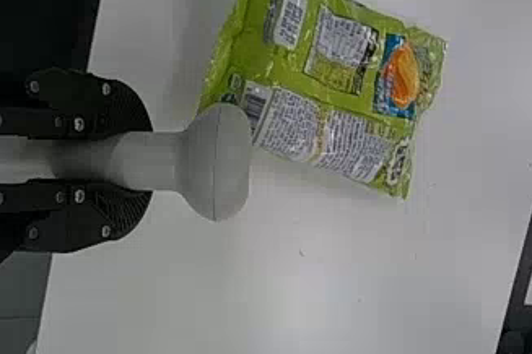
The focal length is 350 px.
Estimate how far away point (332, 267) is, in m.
0.38
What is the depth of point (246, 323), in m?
0.34
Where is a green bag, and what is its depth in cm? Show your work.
Location: (324, 67)
Endpoints: (292, 160), (362, 5)
Span in pixels = √((362 - 292)² + (160 - 5)²) = 170 px
Physical span ≈ 14.4 cm
Distance = focal length · physical span / span in pixels = 350 · 14.4 / 170 = 29.6 cm
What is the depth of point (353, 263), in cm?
38.7
